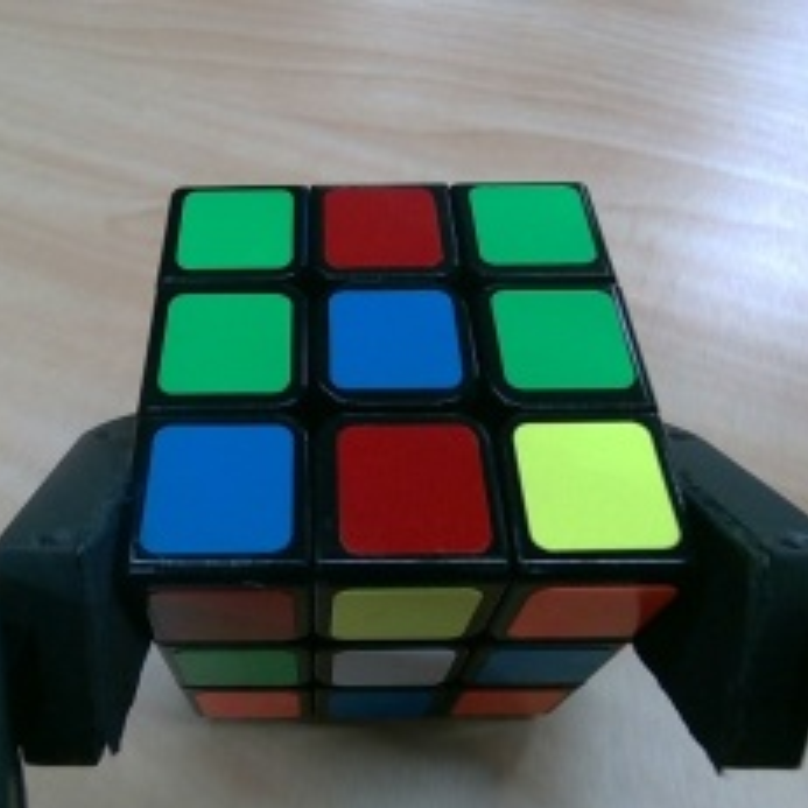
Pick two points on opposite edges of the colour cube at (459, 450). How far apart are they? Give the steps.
Real size ≈ 5.2 cm
Edges: (136, 455), (661, 448)
Size in pixels = √((661 − 136)² + (455 − 448)²) = 525 px
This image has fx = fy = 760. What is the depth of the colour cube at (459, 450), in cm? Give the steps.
Distance from the camera = focal length × real size ÷ size in pixels = 760 × 5.2 ÷ 525 = 7.5 cm
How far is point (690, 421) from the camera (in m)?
0.146
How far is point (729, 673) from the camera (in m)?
0.070
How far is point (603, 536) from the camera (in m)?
0.070
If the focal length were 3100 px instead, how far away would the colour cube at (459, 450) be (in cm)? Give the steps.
Distance from the camera = focal length × real size ÷ size in pixels = 3100 × 5.2 ÷ 525 = 30.7 cm
